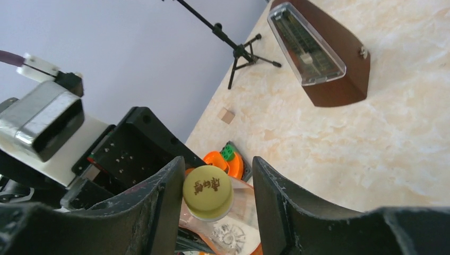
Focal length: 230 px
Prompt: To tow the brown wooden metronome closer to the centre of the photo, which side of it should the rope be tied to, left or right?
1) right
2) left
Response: 2)

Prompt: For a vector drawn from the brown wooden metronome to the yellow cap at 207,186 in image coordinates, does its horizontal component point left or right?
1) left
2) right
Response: 1)

